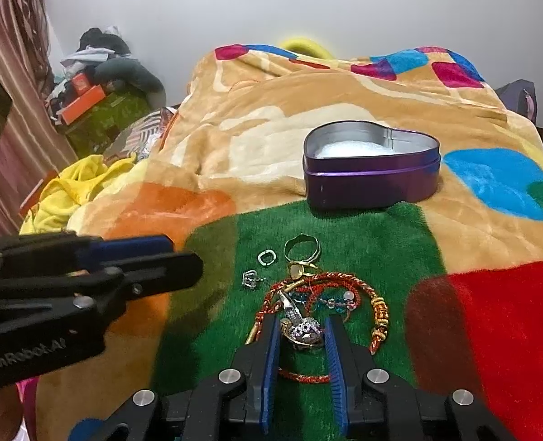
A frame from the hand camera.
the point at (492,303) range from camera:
9.6 cm
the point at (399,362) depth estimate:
9.6 cm
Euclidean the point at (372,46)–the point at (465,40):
48.5 cm
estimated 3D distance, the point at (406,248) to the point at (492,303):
5.6 cm
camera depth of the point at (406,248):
13.8 cm
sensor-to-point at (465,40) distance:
90.8 cm
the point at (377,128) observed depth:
21.3 cm
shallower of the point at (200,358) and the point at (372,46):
the point at (200,358)
